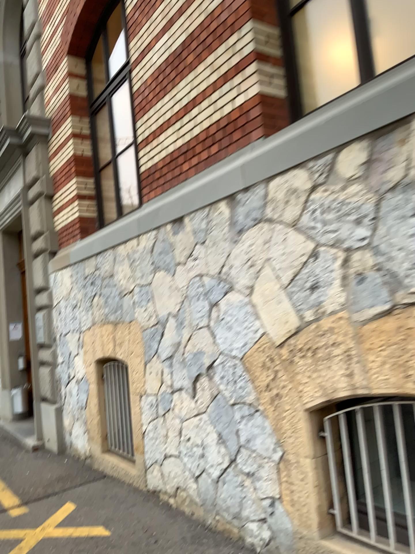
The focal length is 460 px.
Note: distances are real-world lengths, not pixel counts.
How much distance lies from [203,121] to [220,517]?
9.40 feet

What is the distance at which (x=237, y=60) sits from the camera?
3.09 meters

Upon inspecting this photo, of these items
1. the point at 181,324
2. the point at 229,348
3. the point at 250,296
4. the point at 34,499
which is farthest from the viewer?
the point at 34,499

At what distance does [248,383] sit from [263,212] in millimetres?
1073

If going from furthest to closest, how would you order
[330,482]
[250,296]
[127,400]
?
[127,400] → [250,296] → [330,482]

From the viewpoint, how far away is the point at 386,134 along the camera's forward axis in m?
2.07

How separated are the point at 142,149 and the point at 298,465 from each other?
10.0ft

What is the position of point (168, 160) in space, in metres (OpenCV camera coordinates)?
(-0.32, -0.94, 3.88)

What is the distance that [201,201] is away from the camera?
3314 millimetres

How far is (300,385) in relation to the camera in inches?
99.9

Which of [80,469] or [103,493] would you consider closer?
[103,493]

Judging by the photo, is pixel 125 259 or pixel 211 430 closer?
pixel 211 430

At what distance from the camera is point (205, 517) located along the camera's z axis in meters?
3.37

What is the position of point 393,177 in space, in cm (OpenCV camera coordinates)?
(83, -42, 204)

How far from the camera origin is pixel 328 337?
2.37 metres

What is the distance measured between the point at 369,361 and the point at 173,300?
73.1 inches

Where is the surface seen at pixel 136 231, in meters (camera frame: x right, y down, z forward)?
(-0.65, -0.36, 4.23)

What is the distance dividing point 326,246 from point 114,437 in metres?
3.54

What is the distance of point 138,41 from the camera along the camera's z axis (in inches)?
174

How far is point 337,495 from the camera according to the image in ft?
8.03

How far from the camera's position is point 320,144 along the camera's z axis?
2.37 metres

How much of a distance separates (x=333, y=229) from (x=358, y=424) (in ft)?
3.41

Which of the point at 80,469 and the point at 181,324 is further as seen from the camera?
the point at 80,469
